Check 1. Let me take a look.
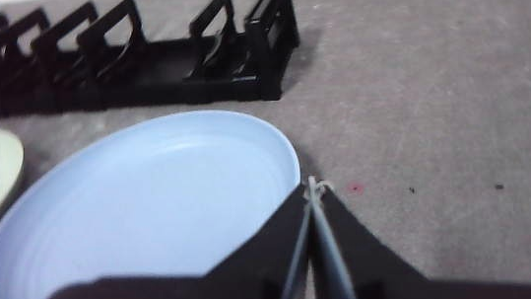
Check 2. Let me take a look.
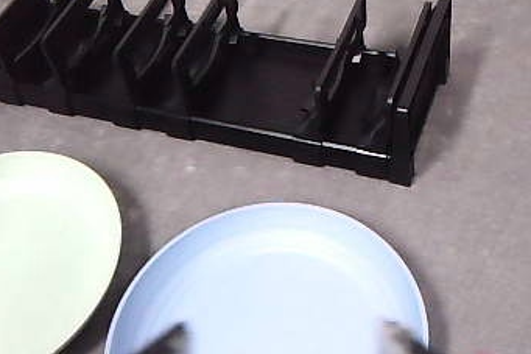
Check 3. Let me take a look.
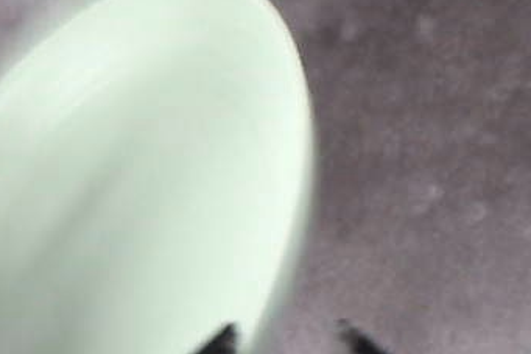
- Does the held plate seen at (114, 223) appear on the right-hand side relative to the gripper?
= no
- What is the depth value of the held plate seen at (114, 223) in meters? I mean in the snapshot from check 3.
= 0.261
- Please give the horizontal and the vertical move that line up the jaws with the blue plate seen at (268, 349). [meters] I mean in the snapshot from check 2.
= left: 0.017; down: 0.179
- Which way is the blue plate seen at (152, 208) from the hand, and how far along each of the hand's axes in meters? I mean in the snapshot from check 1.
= left: 0.116; down: 0.109; forward: 0.153
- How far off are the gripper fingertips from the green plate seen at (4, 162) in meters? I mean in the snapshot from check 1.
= 0.354
